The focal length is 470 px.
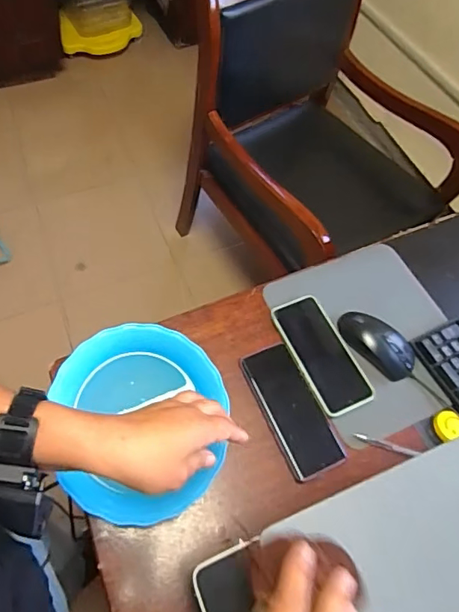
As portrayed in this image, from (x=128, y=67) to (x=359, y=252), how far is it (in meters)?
1.620

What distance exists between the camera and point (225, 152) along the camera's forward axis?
115.0cm

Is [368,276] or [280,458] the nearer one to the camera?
[280,458]

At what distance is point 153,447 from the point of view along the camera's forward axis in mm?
392

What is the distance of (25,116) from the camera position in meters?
1.823

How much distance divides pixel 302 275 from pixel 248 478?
303 millimetres

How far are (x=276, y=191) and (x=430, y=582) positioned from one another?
2.404ft

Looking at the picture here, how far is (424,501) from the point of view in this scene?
0.508 metres

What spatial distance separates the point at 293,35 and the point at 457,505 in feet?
3.196

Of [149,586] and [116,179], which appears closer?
[149,586]

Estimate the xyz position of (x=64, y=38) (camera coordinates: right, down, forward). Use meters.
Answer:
(-0.734, -1.203, 1.820)

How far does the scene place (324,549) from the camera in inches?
17.60

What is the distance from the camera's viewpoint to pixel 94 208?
5.937 ft

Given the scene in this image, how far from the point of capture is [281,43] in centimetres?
103.8

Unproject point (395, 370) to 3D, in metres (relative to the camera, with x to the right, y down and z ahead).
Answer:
(0.229, 0.077, 0.750)

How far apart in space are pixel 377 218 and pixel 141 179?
0.946m

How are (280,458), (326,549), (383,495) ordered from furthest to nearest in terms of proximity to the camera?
(280,458), (383,495), (326,549)

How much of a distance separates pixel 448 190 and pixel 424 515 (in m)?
1.084

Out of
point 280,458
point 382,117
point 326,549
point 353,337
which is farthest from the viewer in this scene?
point 382,117

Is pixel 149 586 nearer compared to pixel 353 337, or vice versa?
pixel 149 586

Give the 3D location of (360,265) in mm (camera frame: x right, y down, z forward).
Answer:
(206, -77, 802)

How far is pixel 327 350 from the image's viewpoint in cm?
75.0

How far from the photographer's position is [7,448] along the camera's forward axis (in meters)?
0.365
